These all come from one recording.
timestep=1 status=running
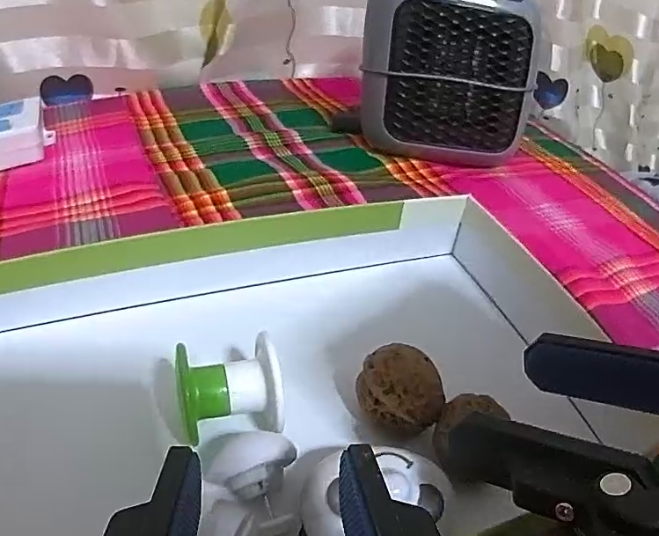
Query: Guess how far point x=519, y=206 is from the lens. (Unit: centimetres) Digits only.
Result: 33.7
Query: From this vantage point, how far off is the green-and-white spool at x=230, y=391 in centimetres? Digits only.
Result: 15.8
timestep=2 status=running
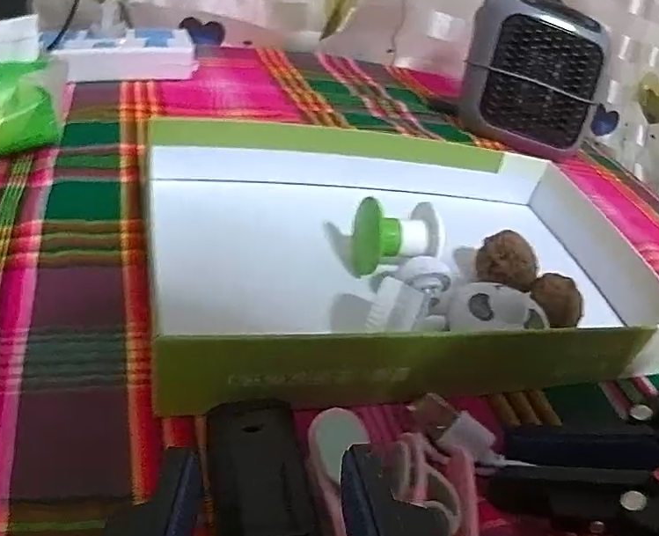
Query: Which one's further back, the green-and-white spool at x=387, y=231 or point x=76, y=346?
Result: green-and-white spool at x=387, y=231
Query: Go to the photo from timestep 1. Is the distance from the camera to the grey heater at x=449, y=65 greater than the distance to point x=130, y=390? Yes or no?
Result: yes
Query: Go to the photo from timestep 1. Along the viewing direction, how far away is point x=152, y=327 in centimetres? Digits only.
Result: 20.8
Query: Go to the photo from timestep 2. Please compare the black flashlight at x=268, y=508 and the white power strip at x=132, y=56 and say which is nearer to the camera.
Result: black flashlight
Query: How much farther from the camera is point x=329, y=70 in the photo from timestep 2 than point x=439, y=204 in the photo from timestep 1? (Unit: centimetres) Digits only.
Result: 25.0
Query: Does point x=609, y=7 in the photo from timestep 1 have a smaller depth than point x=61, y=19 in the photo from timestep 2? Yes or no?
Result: no
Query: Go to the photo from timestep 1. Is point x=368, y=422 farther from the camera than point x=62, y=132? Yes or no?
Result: no
